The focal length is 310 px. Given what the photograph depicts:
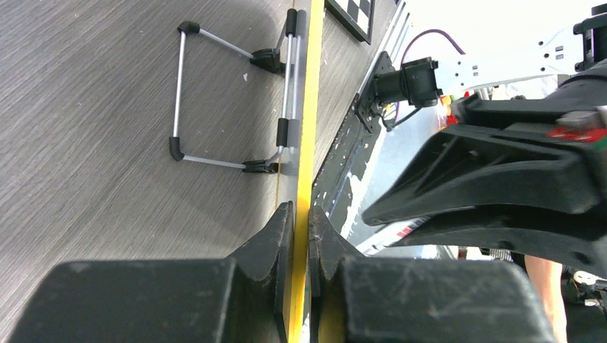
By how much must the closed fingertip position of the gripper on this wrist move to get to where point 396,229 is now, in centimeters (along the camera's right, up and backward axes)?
(6.0, -1.7, -4.0)

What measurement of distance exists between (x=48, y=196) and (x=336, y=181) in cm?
39.6

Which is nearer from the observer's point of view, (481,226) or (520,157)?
(520,157)

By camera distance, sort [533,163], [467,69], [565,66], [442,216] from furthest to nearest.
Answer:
[467,69] > [565,66] > [442,216] > [533,163]

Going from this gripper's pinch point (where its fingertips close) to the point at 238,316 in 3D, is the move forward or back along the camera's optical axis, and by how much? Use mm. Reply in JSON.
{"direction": "back", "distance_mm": 114}

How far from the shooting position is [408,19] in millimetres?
801

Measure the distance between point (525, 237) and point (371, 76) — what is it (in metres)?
0.54

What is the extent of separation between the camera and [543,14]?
0.70 metres

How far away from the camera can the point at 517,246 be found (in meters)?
0.15

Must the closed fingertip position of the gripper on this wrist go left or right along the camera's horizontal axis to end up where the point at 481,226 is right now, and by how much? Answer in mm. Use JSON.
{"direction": "right", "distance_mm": 96}

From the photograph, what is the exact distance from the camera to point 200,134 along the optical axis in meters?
0.35

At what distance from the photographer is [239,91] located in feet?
1.29

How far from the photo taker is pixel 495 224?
15.7cm

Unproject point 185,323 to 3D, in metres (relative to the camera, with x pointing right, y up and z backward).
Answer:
(-0.012, -0.015, -0.030)

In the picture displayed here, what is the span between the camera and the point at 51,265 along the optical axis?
0.25 m

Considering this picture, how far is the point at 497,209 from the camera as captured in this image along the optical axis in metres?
0.16

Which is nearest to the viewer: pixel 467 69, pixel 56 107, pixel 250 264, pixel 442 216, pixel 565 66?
pixel 250 264

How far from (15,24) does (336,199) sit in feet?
1.46

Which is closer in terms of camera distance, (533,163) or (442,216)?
(533,163)

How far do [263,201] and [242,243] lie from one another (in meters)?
0.06

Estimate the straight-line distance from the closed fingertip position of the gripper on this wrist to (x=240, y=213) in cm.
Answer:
25.5

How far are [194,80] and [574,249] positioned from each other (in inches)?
13.83

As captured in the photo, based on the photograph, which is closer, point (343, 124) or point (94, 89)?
point (94, 89)

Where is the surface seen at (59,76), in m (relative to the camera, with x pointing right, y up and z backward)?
(-0.205, 0.082, -0.258)

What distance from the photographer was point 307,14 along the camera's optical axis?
15.3 cm

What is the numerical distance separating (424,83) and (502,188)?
46.6 cm

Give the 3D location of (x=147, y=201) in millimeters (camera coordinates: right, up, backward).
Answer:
(-155, -28, -307)
